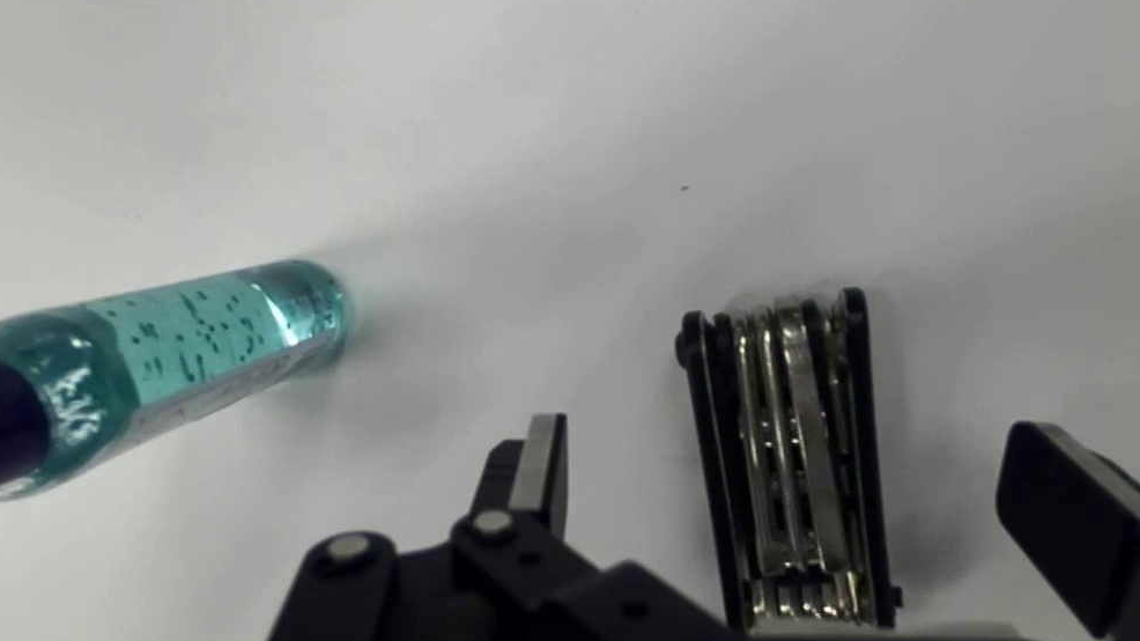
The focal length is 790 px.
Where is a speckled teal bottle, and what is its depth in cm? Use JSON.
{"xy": [138, 361], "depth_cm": 15.6}
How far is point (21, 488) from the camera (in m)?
0.150
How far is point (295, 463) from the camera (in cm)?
24.5
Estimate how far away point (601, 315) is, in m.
0.217
